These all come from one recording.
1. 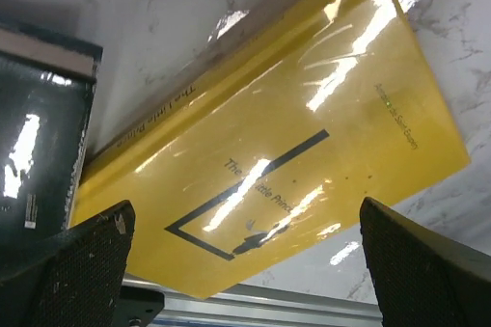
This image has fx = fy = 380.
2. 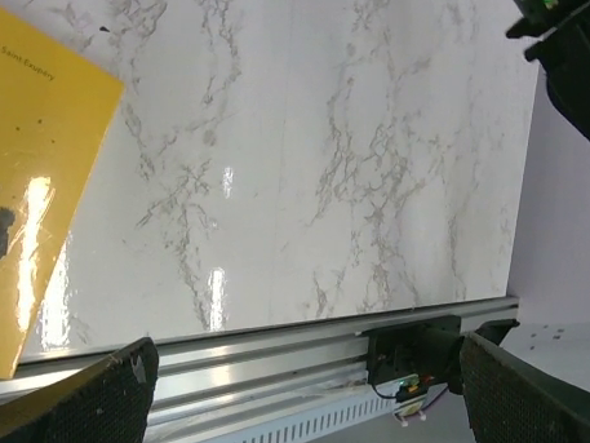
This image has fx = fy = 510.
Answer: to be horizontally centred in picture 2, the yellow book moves right.
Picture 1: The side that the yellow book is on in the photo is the right.
